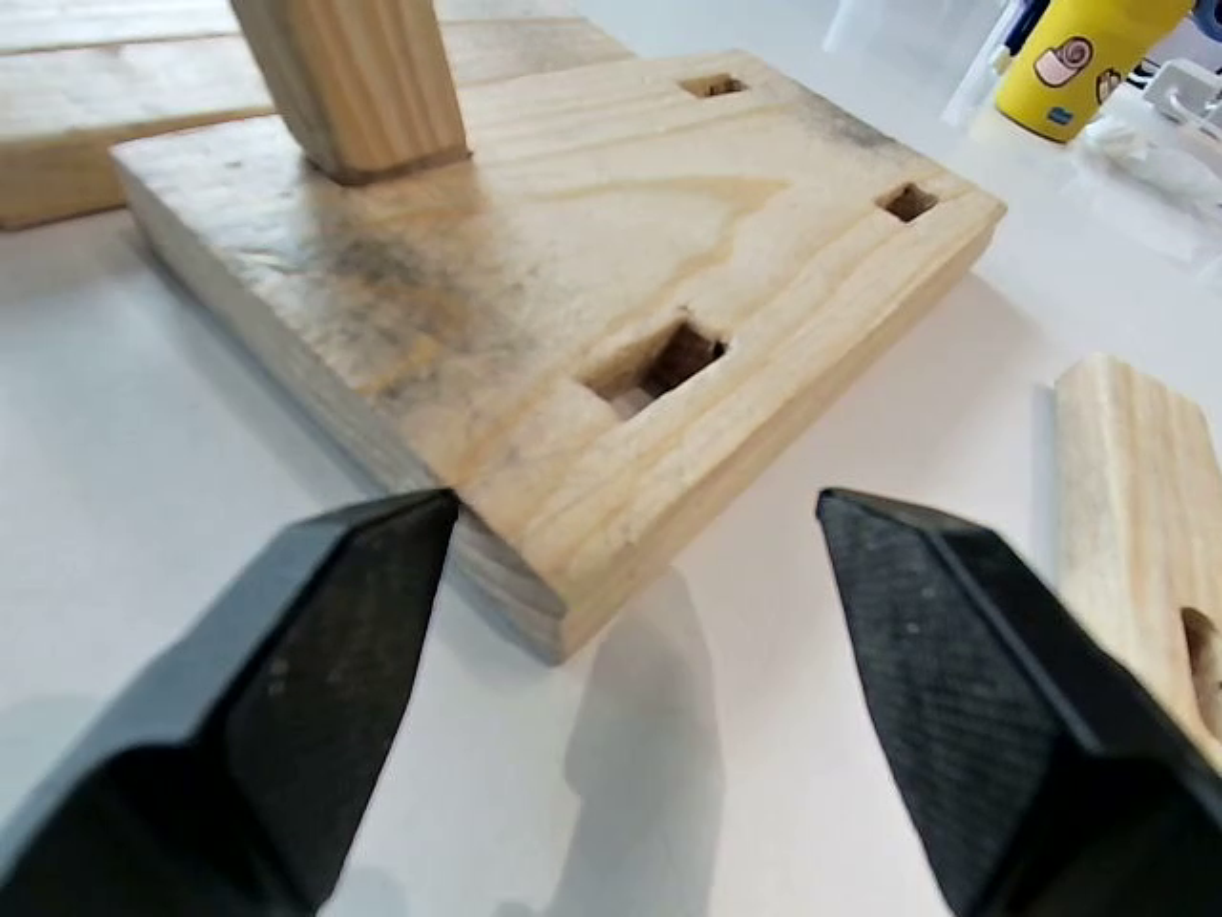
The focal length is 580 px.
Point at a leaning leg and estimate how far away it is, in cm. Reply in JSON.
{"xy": [354, 86], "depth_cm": 11.4}
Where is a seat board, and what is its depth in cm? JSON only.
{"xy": [631, 230], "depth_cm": 14.2}
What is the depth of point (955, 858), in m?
0.063
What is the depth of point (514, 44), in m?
0.199
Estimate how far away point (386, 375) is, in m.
0.099
